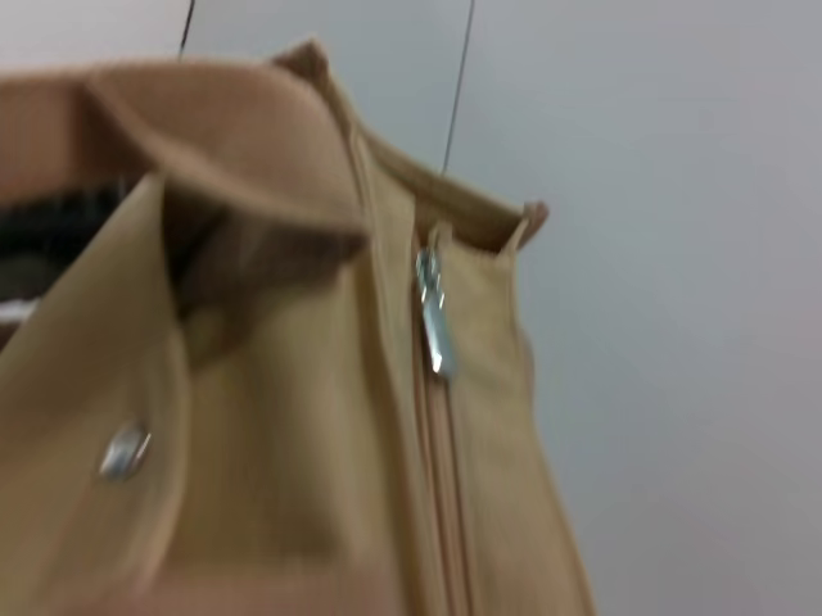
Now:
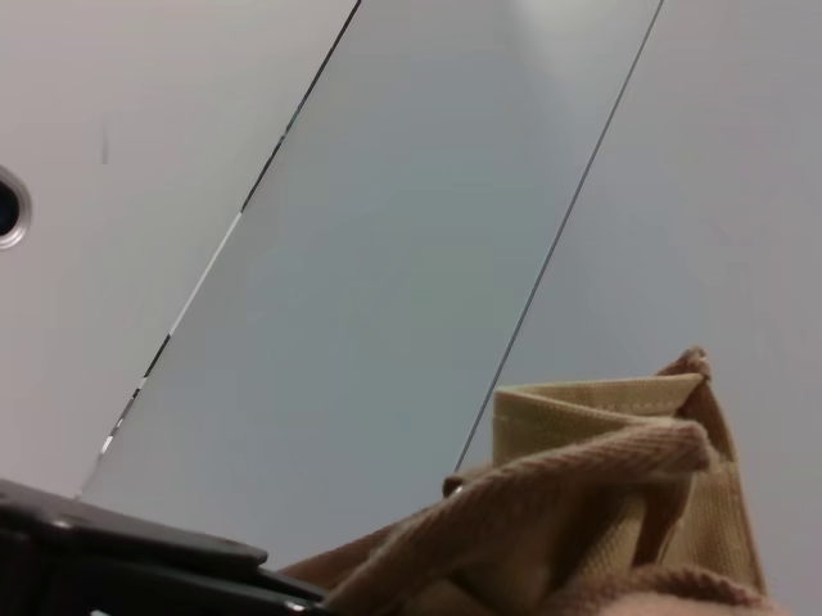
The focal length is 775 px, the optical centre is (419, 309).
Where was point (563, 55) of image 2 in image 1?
out of view
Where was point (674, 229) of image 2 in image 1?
[549, 68]
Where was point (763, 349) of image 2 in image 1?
[647, 159]
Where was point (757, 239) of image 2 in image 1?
[623, 58]
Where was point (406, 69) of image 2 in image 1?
out of view
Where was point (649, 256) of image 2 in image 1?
[532, 101]
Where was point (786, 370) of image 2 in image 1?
[670, 172]
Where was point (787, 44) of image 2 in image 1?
out of view
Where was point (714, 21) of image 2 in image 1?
out of view
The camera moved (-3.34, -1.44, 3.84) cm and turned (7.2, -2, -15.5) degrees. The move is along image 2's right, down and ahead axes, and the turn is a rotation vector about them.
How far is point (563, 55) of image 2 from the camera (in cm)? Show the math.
Same point in image 1: out of view, so can't triangulate
Depth ≈ 76.2 cm
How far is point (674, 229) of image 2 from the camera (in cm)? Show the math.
Same point in image 1: (549, 68)
Lens distortion: small
Without the rotation = (549, 68) rotated by (-7.2, 2, 15.5) degrees = (619, 214)
Parallax in x = 619 - 674 = -55 px
Pixels from centre = 619 - 419 = 200 px
Depth = (focal length · move right - pixels from centre · move ahead) / parallax = (775 · (-3.34) - 200 · 3.84) / (-55) = (-2588.5 - 768) / (-55) = -3356.5 / (-55) = 61.0 cm
